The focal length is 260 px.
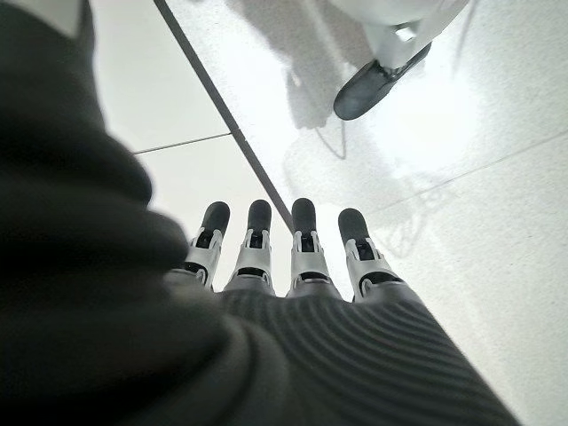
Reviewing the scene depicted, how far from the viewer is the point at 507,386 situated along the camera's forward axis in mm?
558

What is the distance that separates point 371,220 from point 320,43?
357 millimetres

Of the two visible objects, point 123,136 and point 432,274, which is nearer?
point 123,136

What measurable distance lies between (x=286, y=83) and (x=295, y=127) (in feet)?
0.277

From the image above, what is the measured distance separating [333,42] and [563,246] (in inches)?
21.77

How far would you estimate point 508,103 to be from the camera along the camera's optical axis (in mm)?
422

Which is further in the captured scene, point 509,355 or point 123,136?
point 509,355

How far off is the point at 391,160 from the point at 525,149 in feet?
0.677

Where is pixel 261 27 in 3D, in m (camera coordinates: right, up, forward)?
(0.000, 0.355, 0.492)

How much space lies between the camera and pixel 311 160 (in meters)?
0.557

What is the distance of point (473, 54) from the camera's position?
0.417m

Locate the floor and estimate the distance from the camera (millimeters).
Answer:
(462, 222), 505 millimeters

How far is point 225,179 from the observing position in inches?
17.17

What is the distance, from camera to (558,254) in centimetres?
46.4

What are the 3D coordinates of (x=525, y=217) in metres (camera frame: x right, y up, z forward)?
(0.476, -0.003, 0.466)

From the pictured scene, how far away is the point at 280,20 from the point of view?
480 millimetres

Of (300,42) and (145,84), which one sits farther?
(300,42)

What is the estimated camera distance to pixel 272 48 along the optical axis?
0.501m
